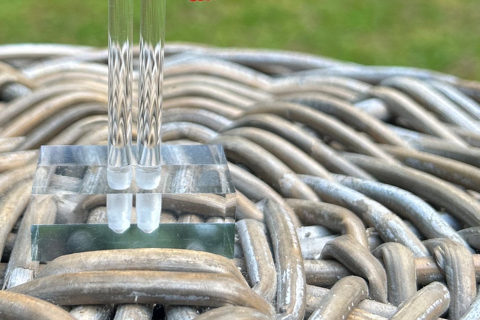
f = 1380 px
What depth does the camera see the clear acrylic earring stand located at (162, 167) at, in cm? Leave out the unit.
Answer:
32.2
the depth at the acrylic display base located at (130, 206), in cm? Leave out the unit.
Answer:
30.4
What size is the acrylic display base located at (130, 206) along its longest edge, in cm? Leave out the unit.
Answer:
4.5
